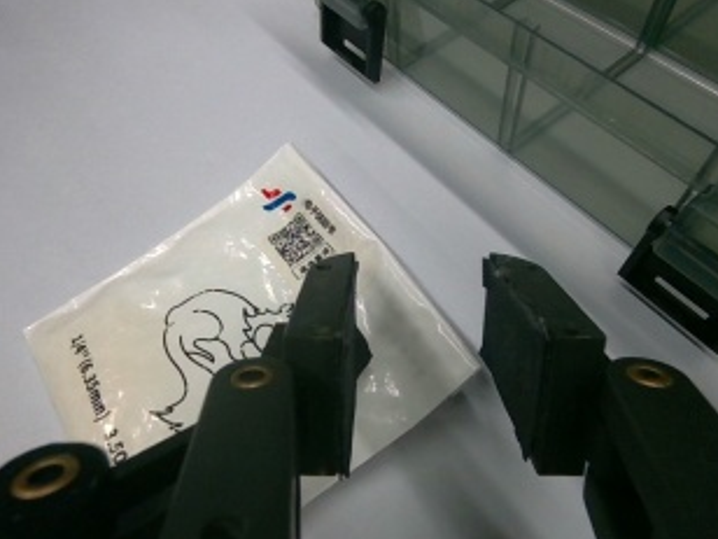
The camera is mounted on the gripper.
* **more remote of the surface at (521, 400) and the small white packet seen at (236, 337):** The small white packet seen at (236, 337).
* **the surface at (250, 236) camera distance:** 131 mm.
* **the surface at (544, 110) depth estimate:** 117 mm.
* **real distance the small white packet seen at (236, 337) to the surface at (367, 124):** 77 mm.
